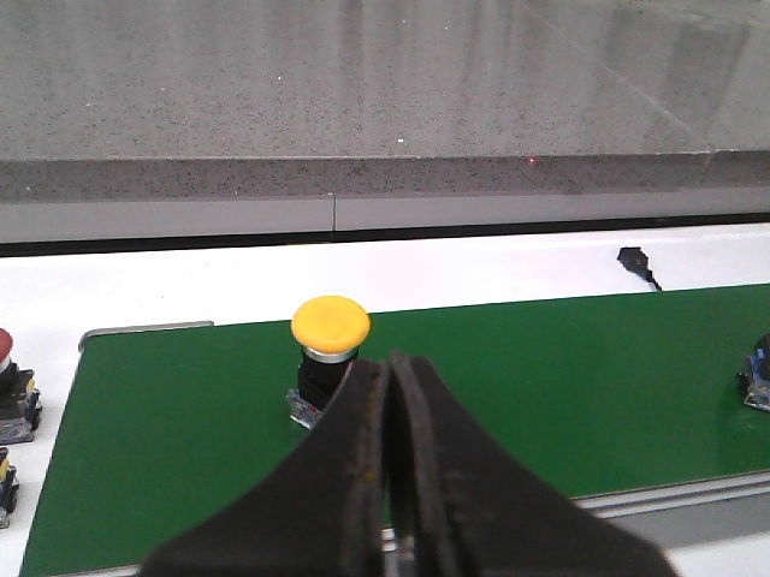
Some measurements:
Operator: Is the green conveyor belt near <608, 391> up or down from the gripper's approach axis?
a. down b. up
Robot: a.
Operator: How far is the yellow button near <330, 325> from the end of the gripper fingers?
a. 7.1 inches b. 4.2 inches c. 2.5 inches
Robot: a.
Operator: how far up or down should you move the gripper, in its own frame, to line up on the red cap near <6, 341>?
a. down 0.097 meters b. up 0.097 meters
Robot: a.
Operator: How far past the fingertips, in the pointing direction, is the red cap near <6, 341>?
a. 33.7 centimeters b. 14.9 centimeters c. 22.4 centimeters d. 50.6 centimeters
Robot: c.
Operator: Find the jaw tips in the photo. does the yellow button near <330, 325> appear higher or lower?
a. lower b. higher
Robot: b.
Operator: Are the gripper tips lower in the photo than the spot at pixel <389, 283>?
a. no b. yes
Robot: b.
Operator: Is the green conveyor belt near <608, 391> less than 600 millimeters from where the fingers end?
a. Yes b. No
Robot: a.
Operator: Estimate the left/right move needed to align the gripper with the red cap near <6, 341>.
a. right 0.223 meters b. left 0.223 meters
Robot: b.
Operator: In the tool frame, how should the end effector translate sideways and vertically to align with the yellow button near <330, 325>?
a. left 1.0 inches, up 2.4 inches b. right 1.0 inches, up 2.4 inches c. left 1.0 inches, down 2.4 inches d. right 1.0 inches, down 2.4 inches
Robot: c.
